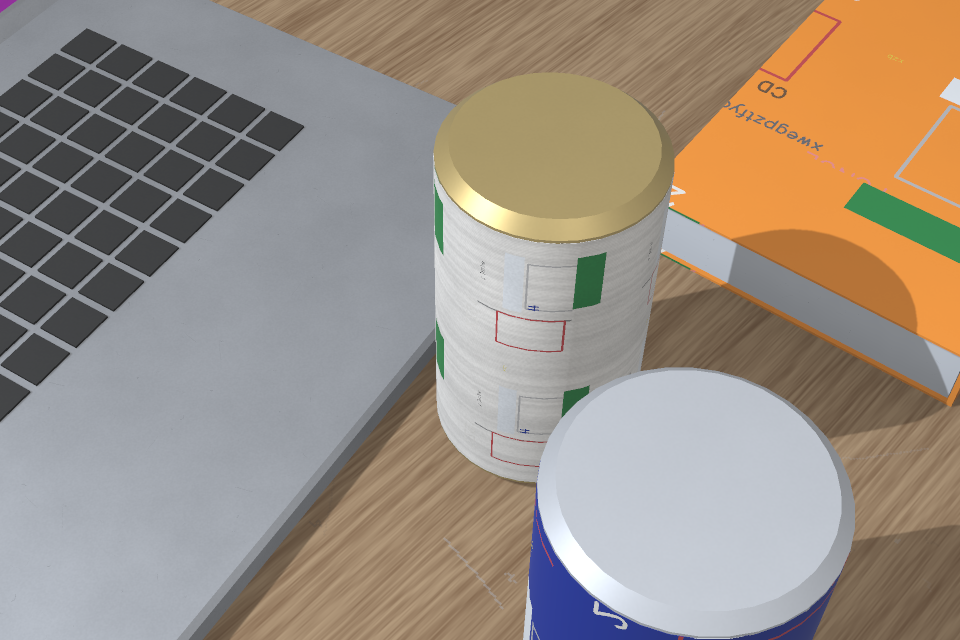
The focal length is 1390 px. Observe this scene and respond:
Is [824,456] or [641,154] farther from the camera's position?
[641,154]

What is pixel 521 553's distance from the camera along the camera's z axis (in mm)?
434

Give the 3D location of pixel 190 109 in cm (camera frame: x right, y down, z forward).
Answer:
(-11.4, -8.3, 54.5)

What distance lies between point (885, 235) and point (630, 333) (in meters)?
0.135

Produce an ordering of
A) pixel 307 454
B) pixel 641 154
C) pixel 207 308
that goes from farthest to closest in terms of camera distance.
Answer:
pixel 207 308 → pixel 307 454 → pixel 641 154

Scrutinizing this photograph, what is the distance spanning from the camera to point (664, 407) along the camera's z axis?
334mm

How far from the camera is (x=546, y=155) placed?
37.3 cm

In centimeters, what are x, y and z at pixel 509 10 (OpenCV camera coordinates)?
(1.3, -13.6, 60.8)

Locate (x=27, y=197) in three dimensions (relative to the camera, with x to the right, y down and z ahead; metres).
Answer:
(-0.167, -0.045, 0.512)

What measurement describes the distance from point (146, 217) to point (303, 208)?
0.187 feet

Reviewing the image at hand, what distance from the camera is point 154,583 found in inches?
16.20

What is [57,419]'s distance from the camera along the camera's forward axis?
0.449 metres

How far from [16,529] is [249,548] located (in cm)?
7.2

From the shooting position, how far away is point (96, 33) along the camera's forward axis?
0.573 meters

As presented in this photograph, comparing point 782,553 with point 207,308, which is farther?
point 207,308

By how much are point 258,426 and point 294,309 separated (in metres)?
0.050

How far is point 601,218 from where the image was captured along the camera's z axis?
1.179ft

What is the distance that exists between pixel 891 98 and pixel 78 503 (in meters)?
0.335

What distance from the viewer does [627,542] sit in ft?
1.018

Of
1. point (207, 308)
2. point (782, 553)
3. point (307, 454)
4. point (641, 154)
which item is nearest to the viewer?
point (782, 553)

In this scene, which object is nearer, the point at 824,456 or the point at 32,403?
the point at 824,456

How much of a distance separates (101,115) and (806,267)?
0.275 metres

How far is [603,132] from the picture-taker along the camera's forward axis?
0.379 m
